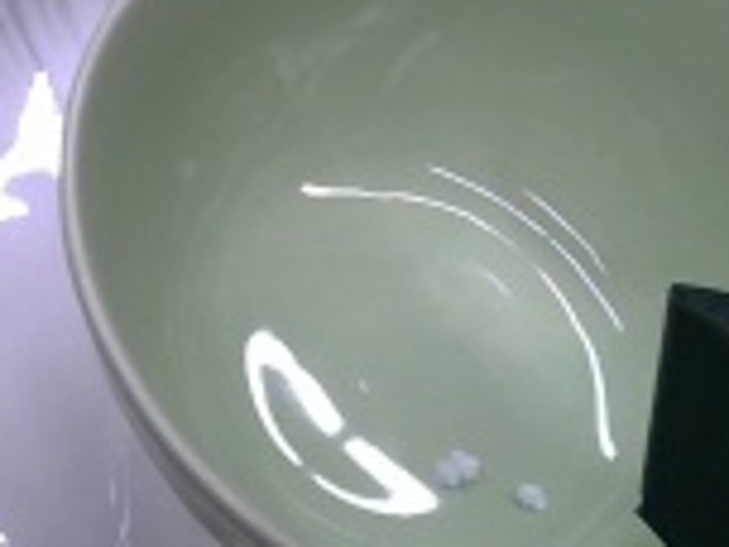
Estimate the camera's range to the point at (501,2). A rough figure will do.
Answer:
Roughly 0.19 meters from the viewpoint.
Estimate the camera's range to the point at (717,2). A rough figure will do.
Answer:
Roughly 0.18 meters from the viewpoint.
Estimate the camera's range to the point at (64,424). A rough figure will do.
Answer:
Roughly 0.18 meters from the viewpoint.
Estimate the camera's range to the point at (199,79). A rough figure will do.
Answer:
Roughly 0.17 meters from the viewpoint.
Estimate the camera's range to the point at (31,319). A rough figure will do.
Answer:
Roughly 0.19 meters from the viewpoint.
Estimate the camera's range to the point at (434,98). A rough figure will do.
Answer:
Roughly 0.20 meters from the viewpoint.
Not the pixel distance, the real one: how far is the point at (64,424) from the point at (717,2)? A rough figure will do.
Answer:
~0.13 meters
